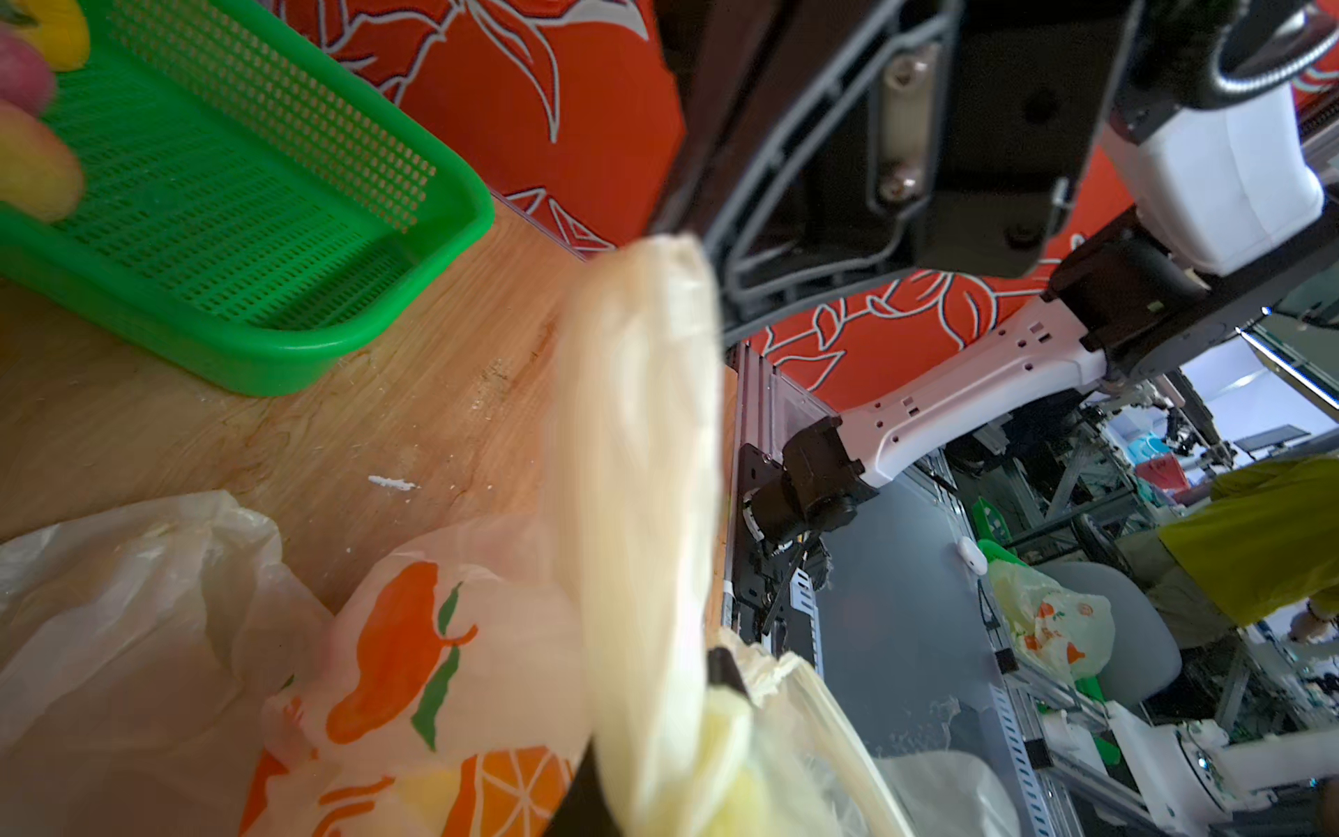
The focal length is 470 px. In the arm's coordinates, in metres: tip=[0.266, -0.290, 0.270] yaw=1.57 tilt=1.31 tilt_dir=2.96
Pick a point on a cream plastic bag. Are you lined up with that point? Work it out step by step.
Cream plastic bag: pixel (160, 620)
Where the gripper would land if lowered vertically: (412, 817)
Offset right in the image ≈ -0.138 m
Offset up in the image ≈ 0.059 m
Image right, in the arm's axes = (cos(yaw), sin(yaw)) = (cos(1.57), sin(1.57)) = (0.001, 1.000)
Image up, in the arm's axes = (-sin(yaw), cos(yaw)) = (-1.000, 0.001)
Move = offset right × image right + offset up × image up = -0.138 × (0.001, 1.000) + 0.059 × (-1.000, 0.001) = (-0.059, -0.138) m
Target = tip + move = (0.266, -0.290) + (-0.059, -0.138) = (0.207, -0.428) m
Distance to move = √((-0.059)² + (-0.138)²) = 0.150 m
Lined up (within 0.02 m)? 0.150 ≥ 0.02, so no
